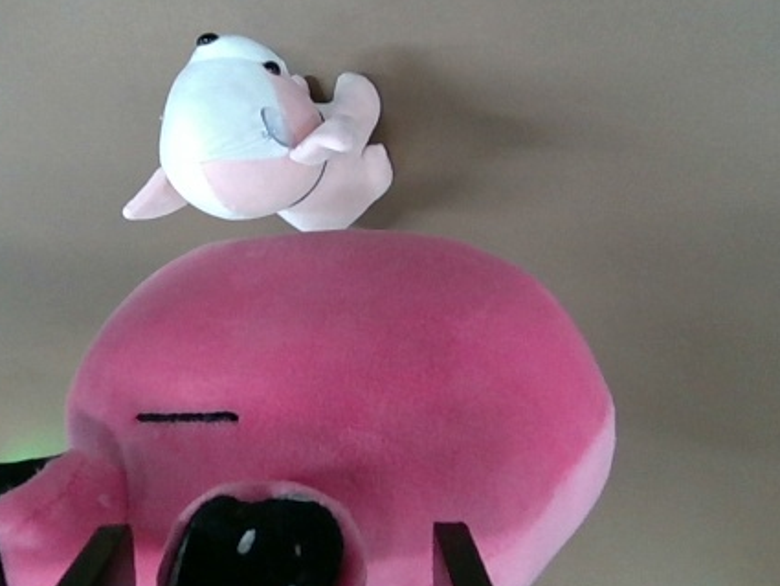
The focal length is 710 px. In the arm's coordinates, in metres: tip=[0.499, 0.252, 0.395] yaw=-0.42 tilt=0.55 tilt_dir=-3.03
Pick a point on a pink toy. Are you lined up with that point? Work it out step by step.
Pink toy: at (298, 399)
Going straight down, the gripper lands at: (282, 550)
Error right in the image ≈ -0.015 m, ignoring height (the point only appears right of the landing spot because of the viewpoint)
Error up in the image ≈ 0.017 m
Image right, in the arm's axes = (cos(yaw), sin(yaw)) = (cos(-0.42), sin(-0.42)) = (0.913, -0.408)
Image up, in the arm's axes = (-sin(yaw), cos(yaw)) = (0.408, 0.913)
Move = error right * image right + error up * image up = -0.015 * (0.913, -0.408) + 0.017 * (0.408, 0.913) = (-0.007, 0.022) m
Goal = tip + move = (0.499, 0.252) + (-0.007, 0.022) = (0.492, 0.274) m
Distance to move = sqrt((-0.007)^2 + 0.022^2) = 0.023 m
Lined up (within 0.02 m)? 0.023 >= 0.02, so no
